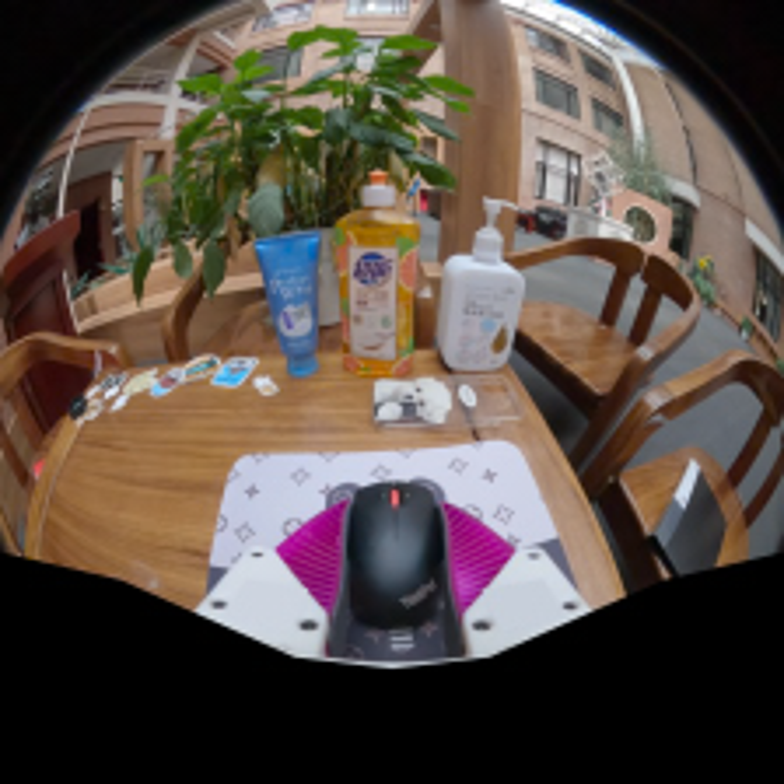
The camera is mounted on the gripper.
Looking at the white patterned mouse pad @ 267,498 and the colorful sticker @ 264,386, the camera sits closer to the white patterned mouse pad.
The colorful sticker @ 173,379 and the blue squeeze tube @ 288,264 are 23.4 cm apart.
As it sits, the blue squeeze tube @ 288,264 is 15.2 cm tall.
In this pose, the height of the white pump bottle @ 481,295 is 15.2 cm.
